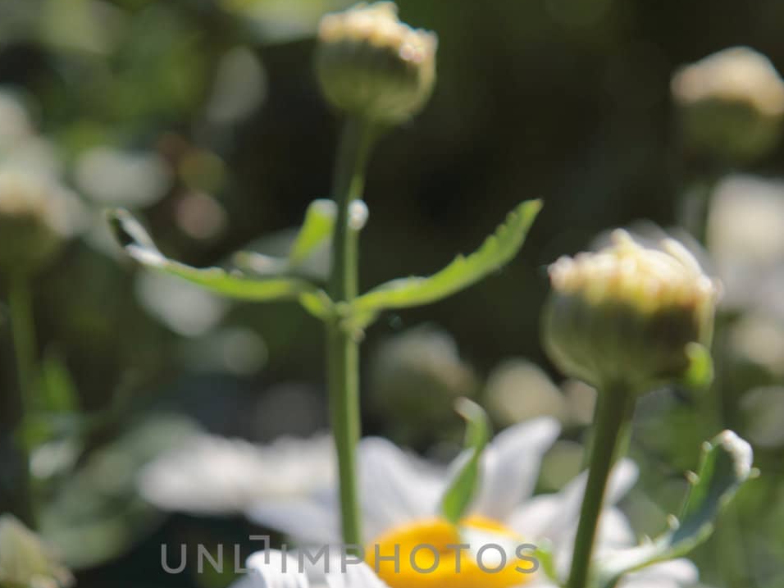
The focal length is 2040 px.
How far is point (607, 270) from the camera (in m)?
0.219
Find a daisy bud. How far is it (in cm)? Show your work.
Location: (631, 315)
Edge pixels: (544, 316), (713, 313)
Size in the image = sqrt((713 - 544)**2 + (316 - 313)**2) = 169 px
True size ~ 1.8 cm
Distance from the camera = focal length * true size / size in the image = 2040 * 1.8 / 169 = 21.7 cm
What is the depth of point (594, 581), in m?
0.220
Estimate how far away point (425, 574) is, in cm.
32.9
